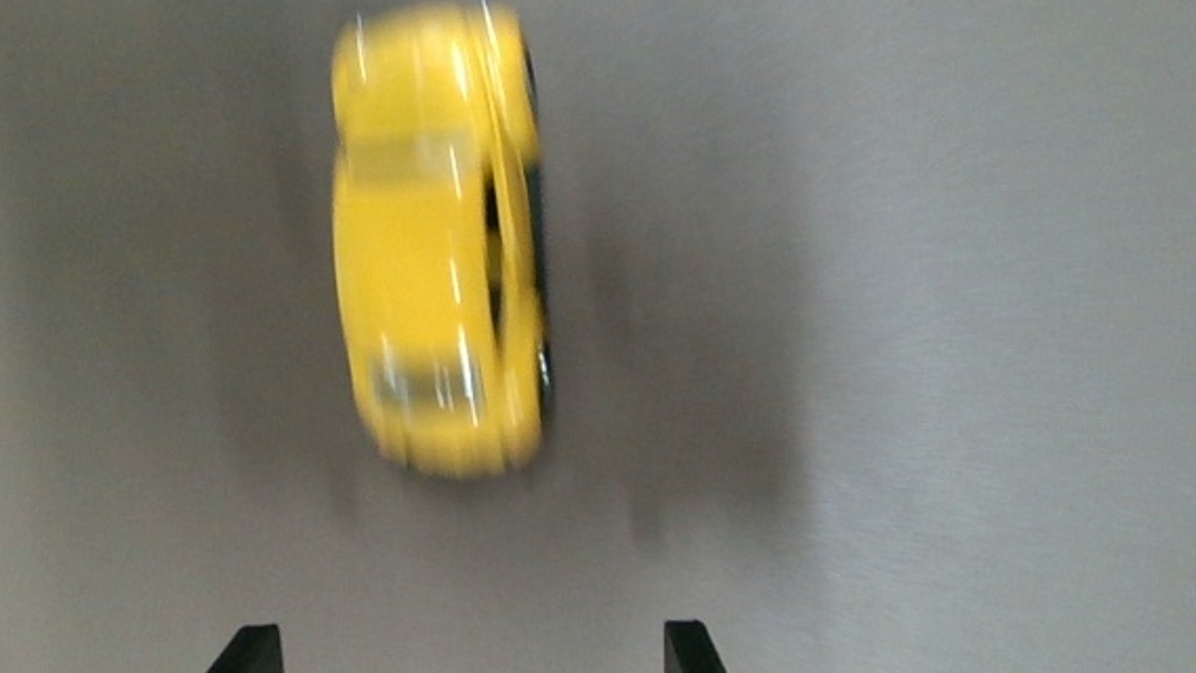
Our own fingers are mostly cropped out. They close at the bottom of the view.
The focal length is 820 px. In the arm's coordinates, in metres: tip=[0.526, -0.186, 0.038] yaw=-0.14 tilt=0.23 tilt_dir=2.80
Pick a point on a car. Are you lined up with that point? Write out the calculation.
Car: pixel (438, 238)
Going straight down, the gripper lands at: (518, 579)
Offset right in the picture ~ -0.007 m
Offset up in the picture ~ 0.082 m
Picture right, in the arm's axes = (cos(yaw), sin(yaw)) = (cos(-0.14), sin(-0.14)) = (0.990, -0.140)
Picture up, in the arm's axes = (-sin(yaw), cos(yaw)) = (0.140, 0.990)
Move = offset right * picture right + offset up * picture up = -0.007 * (0.990, -0.140) + 0.082 * (0.140, 0.990) = (0.005, 0.082) m
Goal = tip + move = (0.526, -0.186) + (0.005, 0.082) = (0.531, -0.104) m
Distance to move = sqrt(0.005**2 + 0.082**2) = 0.082 m
Lined up (within 0.02 m)? 0.082 >= 0.02, so no
